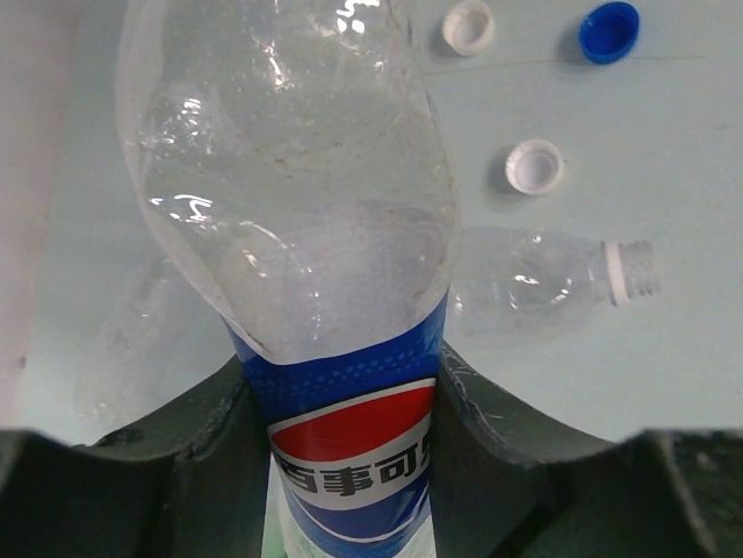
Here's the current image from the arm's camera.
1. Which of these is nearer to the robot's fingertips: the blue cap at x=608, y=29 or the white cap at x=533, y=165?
The white cap
